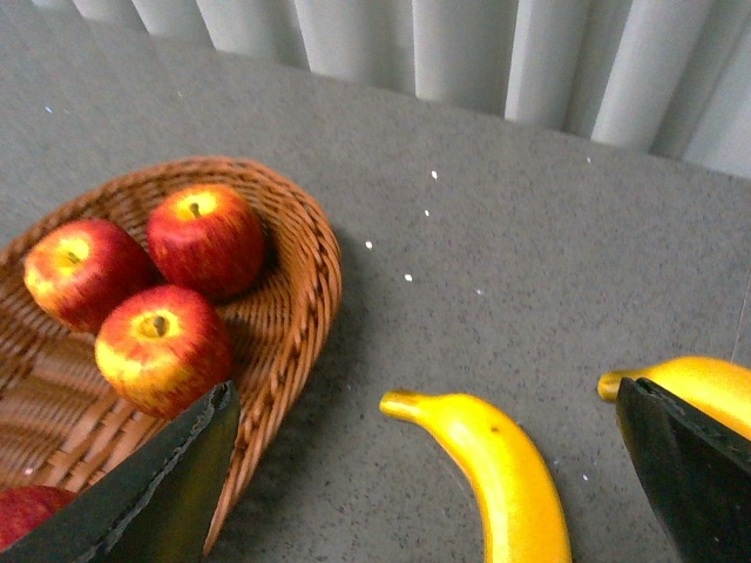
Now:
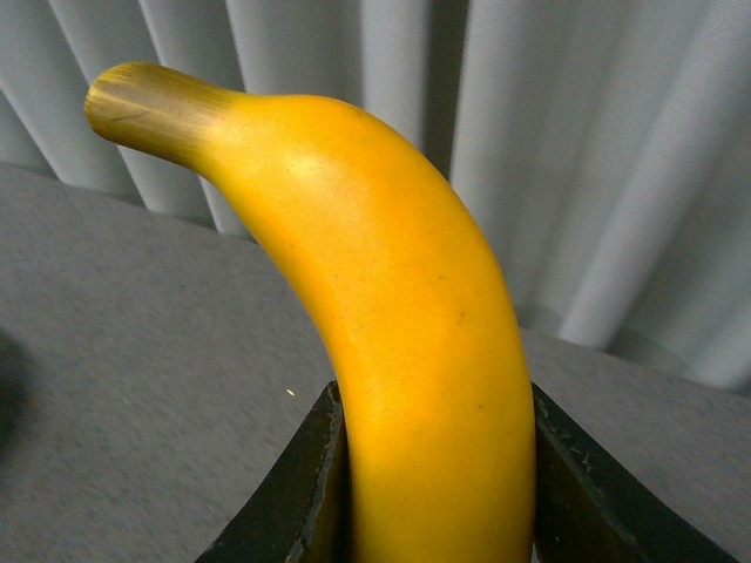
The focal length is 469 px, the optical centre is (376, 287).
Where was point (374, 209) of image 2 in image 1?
moved
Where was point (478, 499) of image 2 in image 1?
out of view
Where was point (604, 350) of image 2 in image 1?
out of view
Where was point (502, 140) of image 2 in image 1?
out of view
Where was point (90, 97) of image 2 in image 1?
moved
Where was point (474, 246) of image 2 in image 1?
moved
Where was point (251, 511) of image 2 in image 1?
on the gripper
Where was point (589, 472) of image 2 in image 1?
on the gripper
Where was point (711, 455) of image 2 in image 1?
out of view
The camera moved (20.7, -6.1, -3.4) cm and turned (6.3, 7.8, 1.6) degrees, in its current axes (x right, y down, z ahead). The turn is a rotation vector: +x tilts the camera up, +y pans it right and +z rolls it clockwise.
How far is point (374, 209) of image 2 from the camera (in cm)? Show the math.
In image 1: it moved, so can't triangulate
Estimated depth ≈ 7.9 cm
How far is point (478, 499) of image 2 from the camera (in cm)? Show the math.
In image 1: out of view, so can't triangulate
Estimated depth ≈ 7.1 cm
